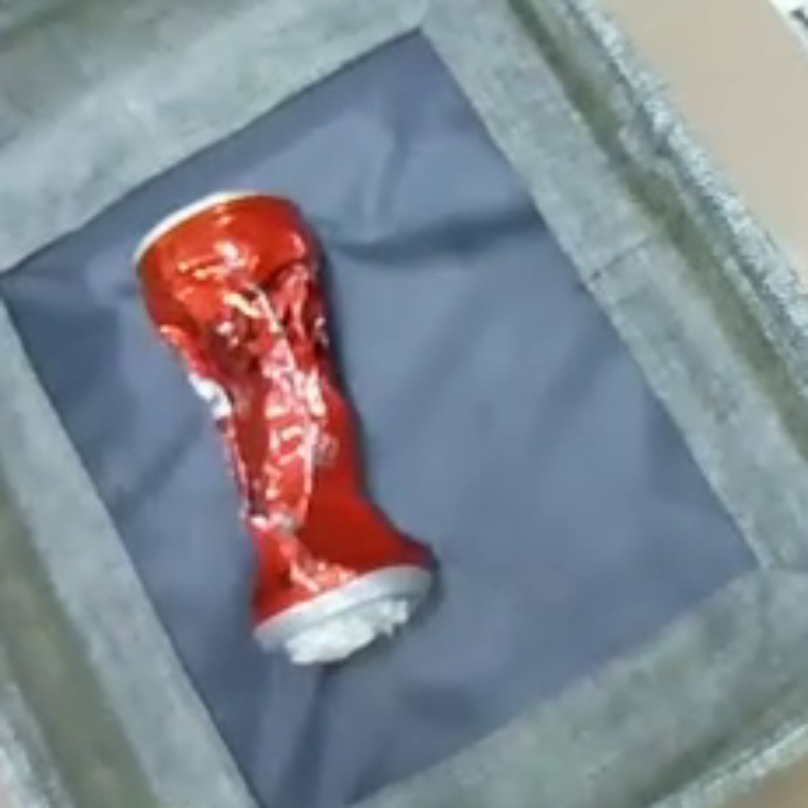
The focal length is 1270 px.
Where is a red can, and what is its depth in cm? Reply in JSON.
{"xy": [285, 428], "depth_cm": 33.4}
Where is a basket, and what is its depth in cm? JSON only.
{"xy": [683, 292], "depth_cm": 36.9}
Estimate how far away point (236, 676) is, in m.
0.362
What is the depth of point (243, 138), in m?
0.392
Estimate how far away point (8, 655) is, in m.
0.323
